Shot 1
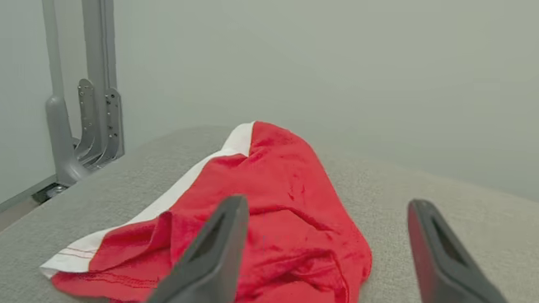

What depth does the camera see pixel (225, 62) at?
83.3 centimeters

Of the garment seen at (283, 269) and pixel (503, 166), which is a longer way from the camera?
pixel (503, 166)

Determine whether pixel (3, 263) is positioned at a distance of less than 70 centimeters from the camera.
yes

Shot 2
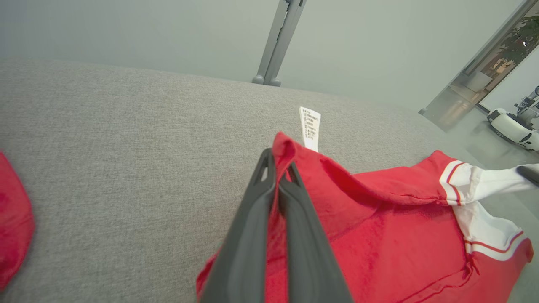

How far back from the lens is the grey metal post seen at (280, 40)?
61.2 centimeters

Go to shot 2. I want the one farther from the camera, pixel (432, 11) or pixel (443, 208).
pixel (432, 11)

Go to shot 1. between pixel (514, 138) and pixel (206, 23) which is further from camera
pixel (206, 23)

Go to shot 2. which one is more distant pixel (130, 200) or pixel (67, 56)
pixel (67, 56)

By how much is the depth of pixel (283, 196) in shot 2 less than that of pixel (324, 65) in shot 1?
69.2 centimeters

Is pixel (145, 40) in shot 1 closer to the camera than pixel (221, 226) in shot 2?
no

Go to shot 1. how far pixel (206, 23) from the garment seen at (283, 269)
66.6 centimeters

